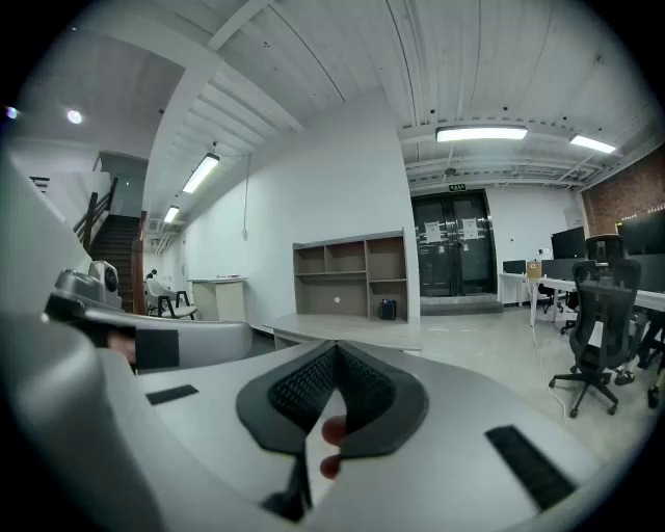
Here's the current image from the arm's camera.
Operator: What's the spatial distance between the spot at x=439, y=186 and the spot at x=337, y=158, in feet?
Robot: 8.7
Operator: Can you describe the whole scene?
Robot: A gripper with dark, textured jaws fills the foreground, and beyond it a wooden desk with open shelves stands against a white wall. On the right are dark double doors, a black office chair and desks with monitors, near a brick wall. On the left a staircase leads up, and there is a light-coloured chair beside a cabinet.
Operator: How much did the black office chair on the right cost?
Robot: The photo doesn't show what the chair cost, so I can't tell.
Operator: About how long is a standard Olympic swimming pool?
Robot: 50 metres.
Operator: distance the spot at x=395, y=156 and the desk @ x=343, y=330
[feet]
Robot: 4.3
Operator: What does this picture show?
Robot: It is a wide-angle view of an office-like room with a gripper in the foreground, a wooden shelf unit against a white wall, and chairs and monitors on the right.
